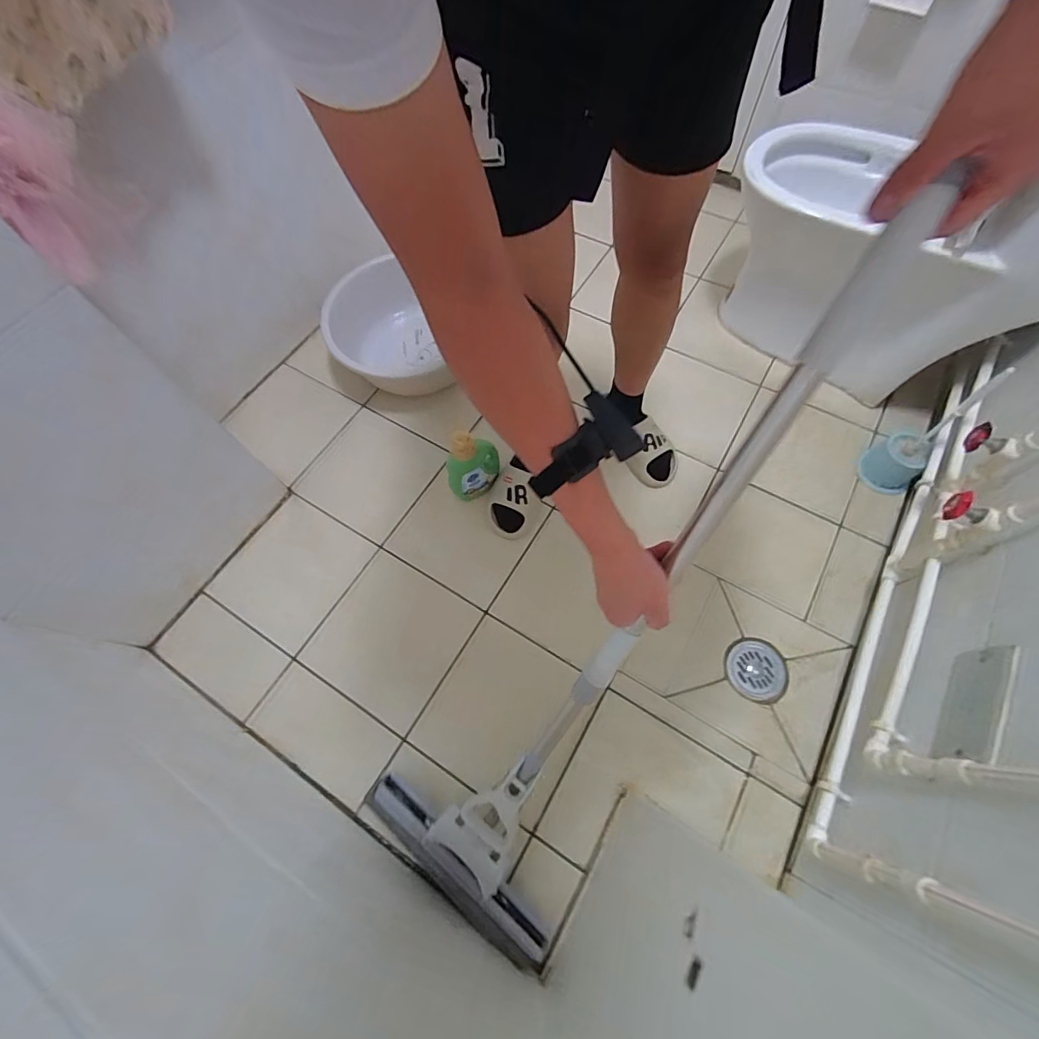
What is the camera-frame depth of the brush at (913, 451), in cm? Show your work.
Opposite edges: (881, 493), (1009, 366)
Actual size parallel to the image plane ~ 39.9 cm
Size in the image = sqrt((1009 - 881)**2 + (493 - 366)**2) = 180 px
Focal length ~ 460 px
Depth = focal length * actual size / size in the image = 460 * 39.9 / 180 = 102.0 cm
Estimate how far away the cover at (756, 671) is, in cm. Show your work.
Opposite edges: (756, 638), (756, 703)
Actual size parallel to the image plane ~ 13.9 cm
Size in the image = 703 - 638 = 65 px
Depth = focal length * actual size / size in the image = 460 * 13.9 / 65 = 98.4 cm
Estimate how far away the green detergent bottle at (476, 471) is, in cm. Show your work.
Opposite edges: (469, 433), (469, 500)
Actual size parallel to the image plane ~ 15.5 cm
Size in the image = 500 - 433 = 67 px
Depth = focal length * actual size / size in the image = 460 * 15.5 / 67 = 106.4 cm
